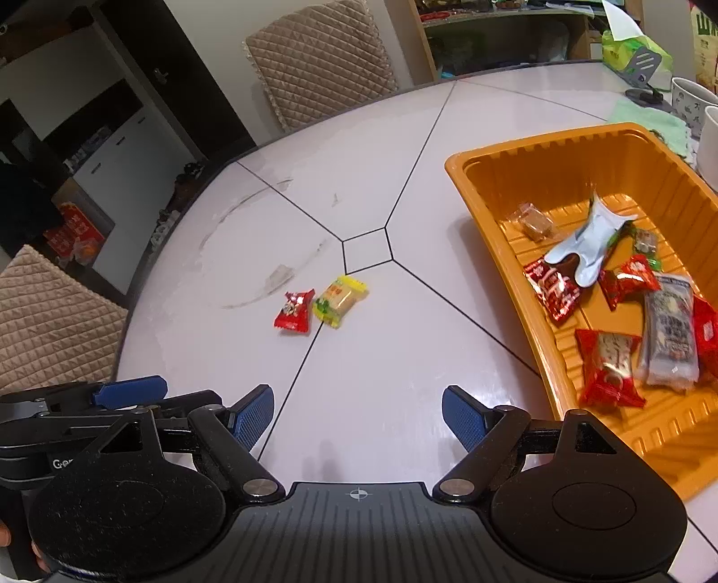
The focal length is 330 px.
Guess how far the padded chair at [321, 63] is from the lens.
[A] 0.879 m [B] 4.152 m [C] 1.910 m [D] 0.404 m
[A] 0.879 m
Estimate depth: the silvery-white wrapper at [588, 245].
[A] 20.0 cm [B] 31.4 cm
[A] 20.0 cm
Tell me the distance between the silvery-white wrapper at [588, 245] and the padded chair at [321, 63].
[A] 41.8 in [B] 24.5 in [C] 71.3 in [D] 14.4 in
[A] 41.8 in
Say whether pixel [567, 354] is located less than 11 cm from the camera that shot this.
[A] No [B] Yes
[A] No
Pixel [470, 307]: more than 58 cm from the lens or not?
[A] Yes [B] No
[B] No
